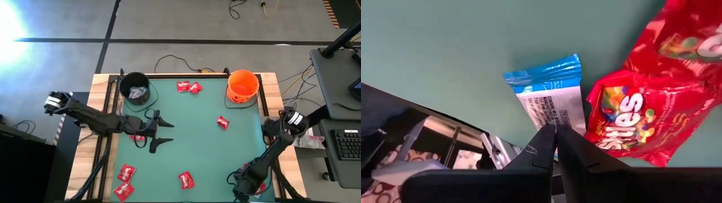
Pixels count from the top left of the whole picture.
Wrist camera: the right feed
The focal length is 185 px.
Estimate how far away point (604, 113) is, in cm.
8.7
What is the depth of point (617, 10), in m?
0.061
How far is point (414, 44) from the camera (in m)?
0.077
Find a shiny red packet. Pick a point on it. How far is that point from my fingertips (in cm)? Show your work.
Where the fingertips would meet: at (558, 133), depth ≈ 10.9 cm
Shiny red packet: at (654, 96), depth ≈ 7.6 cm
Ahead = object depth − fingertip depth = 7.6 − 10.9 = -3.3 cm
Right of the fingertips ≈ 3.7 cm
Down from the fingertips ≈ -2.1 cm
Total distance = √(ahead² + right² + down²) = √((-3.3)² + 3.7² + (-2.1)²) = 5.4 cm
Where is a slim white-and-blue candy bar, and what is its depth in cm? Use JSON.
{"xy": [550, 100], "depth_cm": 8.8}
